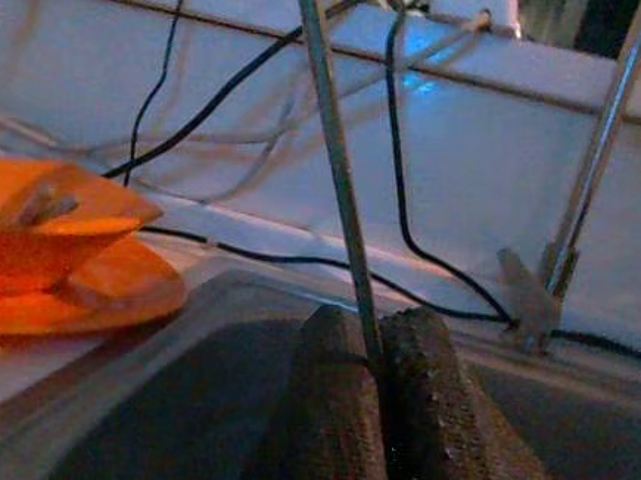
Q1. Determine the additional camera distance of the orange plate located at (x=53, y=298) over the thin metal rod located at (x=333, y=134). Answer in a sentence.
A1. Along the optical axis, the orange plate located at (x=53, y=298) is offset behind the thin metal rod located at (x=333, y=134) by 287 mm.

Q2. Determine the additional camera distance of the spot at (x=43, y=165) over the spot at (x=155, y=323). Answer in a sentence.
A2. Along the optical axis, the spot at (x=43, y=165) is offset behind the spot at (x=155, y=323) by 92 mm.

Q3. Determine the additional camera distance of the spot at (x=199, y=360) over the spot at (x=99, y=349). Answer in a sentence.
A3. Along the optical axis, the spot at (x=199, y=360) is offset behind the spot at (x=99, y=349) by 56 mm.

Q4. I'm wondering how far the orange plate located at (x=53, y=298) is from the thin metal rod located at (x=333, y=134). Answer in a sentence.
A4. The distance from the thin metal rod located at (x=333, y=134) to the orange plate located at (x=53, y=298) is 336 mm.

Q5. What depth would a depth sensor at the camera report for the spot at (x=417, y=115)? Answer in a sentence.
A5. From where the picture was taken, the spot at (x=417, y=115) is about 527 mm away.

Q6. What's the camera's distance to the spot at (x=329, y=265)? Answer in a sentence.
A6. From where the picture was taken, the spot at (x=329, y=265) is about 560 mm away.

